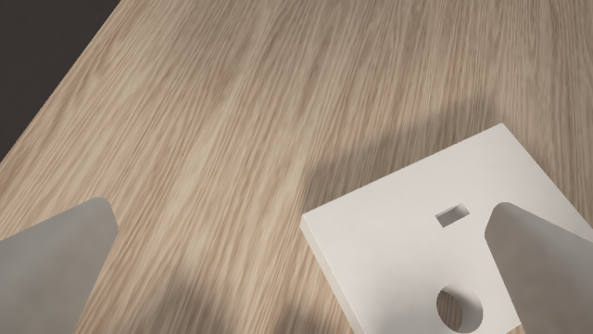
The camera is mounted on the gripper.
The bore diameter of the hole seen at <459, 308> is 2.3 centimeters.
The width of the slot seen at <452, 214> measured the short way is 0.8 centimeters.
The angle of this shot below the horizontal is 63 degrees.
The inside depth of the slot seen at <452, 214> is 1.2 centimeters.
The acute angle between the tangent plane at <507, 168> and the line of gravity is 90 degrees.
